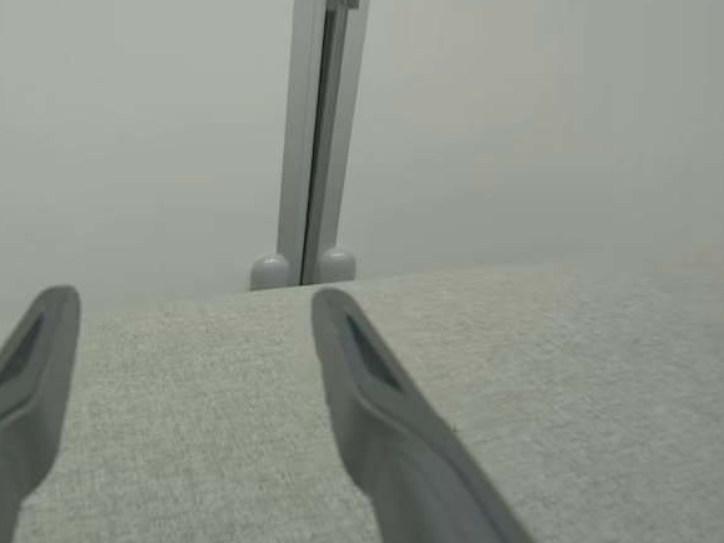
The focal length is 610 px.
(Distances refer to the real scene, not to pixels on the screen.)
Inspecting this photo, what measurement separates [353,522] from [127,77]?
422 mm

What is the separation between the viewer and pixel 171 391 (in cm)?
21.4

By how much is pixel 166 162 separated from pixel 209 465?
0.392 m

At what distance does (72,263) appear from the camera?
52.0cm

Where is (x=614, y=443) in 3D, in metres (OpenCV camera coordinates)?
(0.078, 0.055, 0.216)

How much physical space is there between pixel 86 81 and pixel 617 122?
1.787ft

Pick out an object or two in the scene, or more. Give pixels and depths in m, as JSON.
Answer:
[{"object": "pale vertical panel joint", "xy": [324, 84], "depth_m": 0.572}]

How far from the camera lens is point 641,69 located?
2.281 feet

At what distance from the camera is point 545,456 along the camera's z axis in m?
0.206

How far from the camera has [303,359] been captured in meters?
0.244

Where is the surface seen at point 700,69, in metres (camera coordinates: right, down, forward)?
(0.348, -0.213, 0.728)

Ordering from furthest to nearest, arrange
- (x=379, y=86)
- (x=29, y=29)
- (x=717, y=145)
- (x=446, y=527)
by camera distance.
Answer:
(x=717, y=145)
(x=379, y=86)
(x=29, y=29)
(x=446, y=527)

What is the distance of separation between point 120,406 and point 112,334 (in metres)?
0.057

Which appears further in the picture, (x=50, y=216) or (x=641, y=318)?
(x=50, y=216)

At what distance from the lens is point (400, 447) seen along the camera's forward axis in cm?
7.8

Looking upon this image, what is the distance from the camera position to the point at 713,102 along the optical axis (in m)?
0.758

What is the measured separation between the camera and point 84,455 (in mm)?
177

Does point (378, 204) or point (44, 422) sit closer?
point (44, 422)
